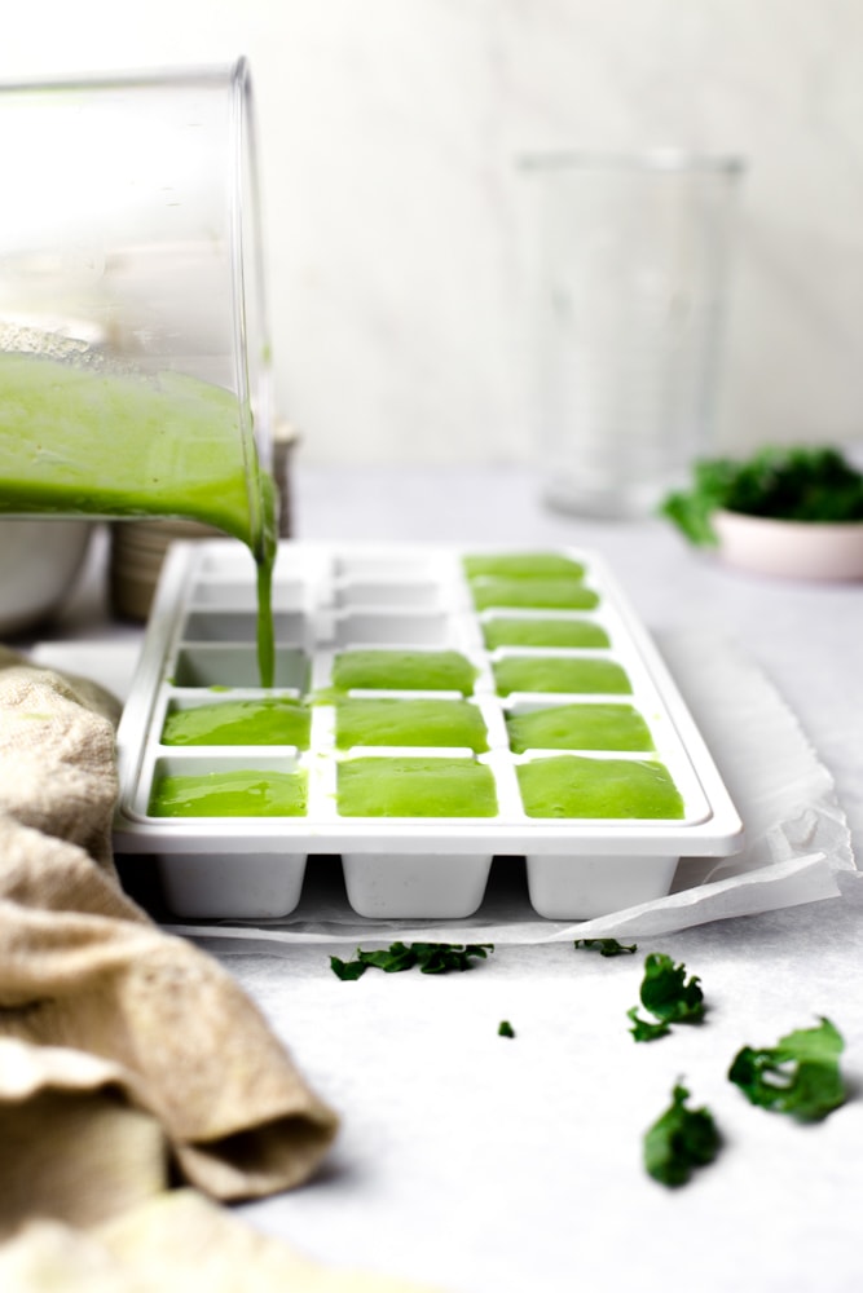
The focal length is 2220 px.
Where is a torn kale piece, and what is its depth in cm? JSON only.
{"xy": [413, 958], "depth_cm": 44.3}
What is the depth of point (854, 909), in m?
0.470
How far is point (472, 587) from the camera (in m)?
0.586
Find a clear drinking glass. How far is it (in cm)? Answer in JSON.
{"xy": [628, 320], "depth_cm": 74.6}
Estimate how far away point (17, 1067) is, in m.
0.374
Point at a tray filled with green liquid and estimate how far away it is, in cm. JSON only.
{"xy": [410, 736], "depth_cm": 48.2}
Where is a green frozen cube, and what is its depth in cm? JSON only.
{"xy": [598, 789], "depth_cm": 45.7}
